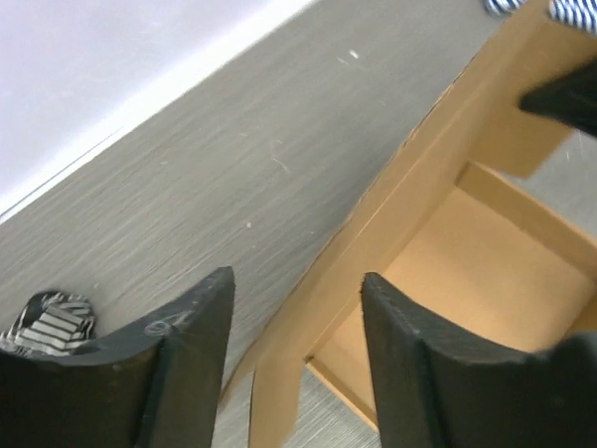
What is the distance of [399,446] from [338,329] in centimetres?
32.7

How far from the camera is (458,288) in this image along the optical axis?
41.4cm

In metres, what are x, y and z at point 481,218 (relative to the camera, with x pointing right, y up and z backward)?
(0.203, 0.007, -0.430)

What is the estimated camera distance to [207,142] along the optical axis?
503 millimetres

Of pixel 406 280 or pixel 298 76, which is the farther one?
pixel 298 76

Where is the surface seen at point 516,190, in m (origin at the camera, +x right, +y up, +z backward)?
(0.214, 0.033, -0.380)

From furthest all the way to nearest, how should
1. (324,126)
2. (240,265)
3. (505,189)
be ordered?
(324,126)
(240,265)
(505,189)

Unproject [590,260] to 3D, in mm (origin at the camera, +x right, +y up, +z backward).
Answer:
(289, -36, -380)

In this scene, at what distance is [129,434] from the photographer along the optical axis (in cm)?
6.5

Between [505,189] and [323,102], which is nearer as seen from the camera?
[505,189]

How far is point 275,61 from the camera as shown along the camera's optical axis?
521mm

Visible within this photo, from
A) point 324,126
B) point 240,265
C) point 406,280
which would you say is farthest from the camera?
point 324,126

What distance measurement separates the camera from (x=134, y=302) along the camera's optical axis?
46.0 cm

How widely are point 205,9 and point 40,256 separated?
37.5cm

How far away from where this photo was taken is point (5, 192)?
511 millimetres

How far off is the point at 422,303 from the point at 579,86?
0.814 feet

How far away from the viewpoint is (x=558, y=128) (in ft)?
0.922

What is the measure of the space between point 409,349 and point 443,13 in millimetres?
545

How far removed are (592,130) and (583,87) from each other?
3.3 centimetres

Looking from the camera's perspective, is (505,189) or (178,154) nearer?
(505,189)

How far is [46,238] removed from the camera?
1.635ft

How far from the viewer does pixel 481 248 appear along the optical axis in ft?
1.383

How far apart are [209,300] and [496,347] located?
0.072m
